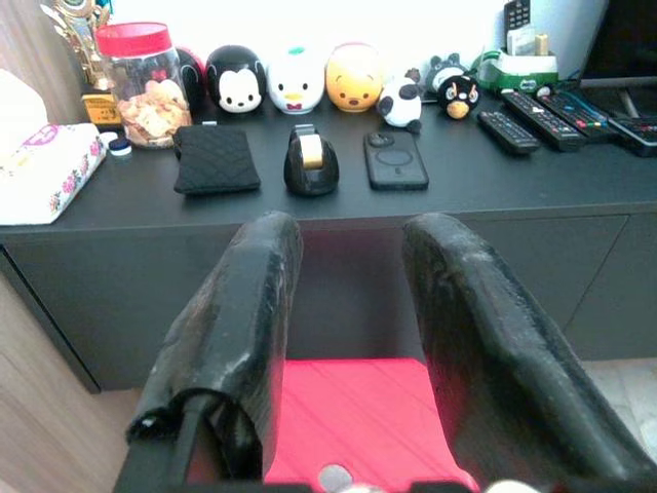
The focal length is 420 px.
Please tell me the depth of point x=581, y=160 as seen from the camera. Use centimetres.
59.7 centimetres or so.

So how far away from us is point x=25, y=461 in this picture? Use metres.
Around 0.540 metres.

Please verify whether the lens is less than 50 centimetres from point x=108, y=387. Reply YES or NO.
NO

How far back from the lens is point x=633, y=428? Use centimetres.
Close to 86.1 centimetres.

